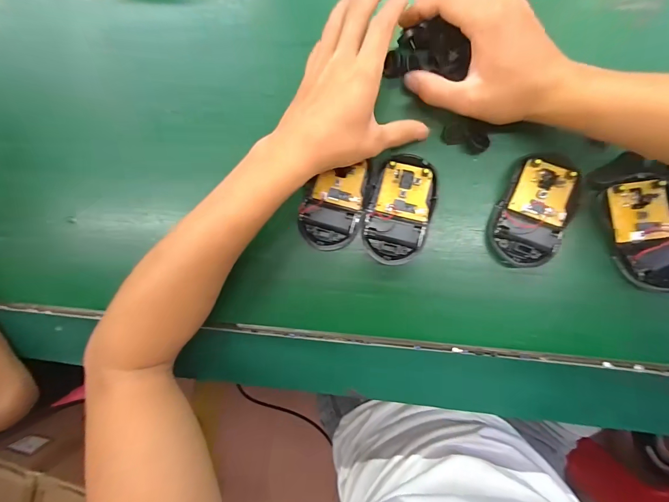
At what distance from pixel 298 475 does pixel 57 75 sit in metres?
1.288

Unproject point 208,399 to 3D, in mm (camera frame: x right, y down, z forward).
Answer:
(-413, 488, 1056)

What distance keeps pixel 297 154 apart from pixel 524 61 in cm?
17.3

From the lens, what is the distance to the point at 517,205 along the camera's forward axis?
276mm

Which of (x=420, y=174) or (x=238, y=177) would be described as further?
(x=420, y=174)

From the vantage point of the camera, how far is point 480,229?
291 millimetres

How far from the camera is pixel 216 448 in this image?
104.8cm

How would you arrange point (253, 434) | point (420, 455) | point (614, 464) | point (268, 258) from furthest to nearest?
point (253, 434), point (614, 464), point (420, 455), point (268, 258)

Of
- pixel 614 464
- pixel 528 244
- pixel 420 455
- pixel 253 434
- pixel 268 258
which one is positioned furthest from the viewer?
pixel 253 434

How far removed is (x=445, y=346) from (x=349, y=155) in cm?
19.3

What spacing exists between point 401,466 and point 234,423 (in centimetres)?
90.3

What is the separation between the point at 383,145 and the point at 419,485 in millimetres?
338

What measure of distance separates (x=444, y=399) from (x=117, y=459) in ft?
1.604

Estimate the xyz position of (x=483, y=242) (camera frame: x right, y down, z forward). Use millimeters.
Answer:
(135, -8, 292)

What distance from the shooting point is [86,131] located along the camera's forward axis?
22.16 inches

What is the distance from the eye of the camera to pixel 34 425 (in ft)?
2.945

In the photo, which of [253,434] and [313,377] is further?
[253,434]

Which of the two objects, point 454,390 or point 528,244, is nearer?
point 528,244

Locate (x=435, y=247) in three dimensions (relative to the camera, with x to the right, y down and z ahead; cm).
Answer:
(9.3, -0.3, 29.5)

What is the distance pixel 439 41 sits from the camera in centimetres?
27.5

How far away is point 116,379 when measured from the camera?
0.245m

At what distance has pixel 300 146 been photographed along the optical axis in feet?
0.771

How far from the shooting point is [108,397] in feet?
0.786
